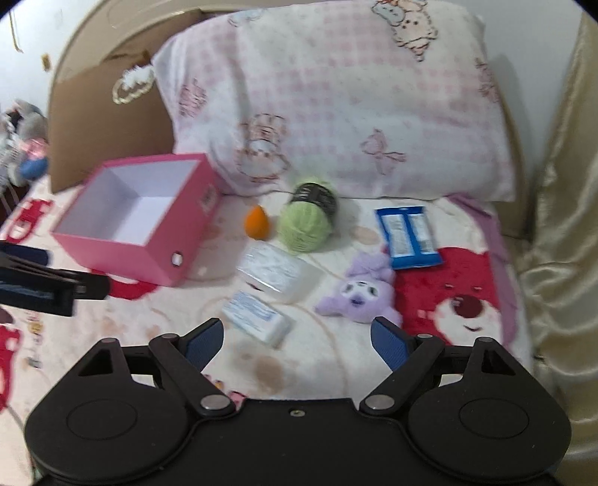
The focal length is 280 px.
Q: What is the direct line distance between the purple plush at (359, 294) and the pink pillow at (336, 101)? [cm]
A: 27.8 centimeters.
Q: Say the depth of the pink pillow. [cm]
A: 36.3 centimeters.
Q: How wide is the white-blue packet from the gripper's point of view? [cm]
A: 4.2 centimeters.
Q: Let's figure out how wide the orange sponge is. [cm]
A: 3.9 centimeters.
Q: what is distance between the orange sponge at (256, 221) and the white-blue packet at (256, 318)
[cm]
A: 13.9 centimeters.
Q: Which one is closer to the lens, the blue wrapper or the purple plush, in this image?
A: The purple plush.
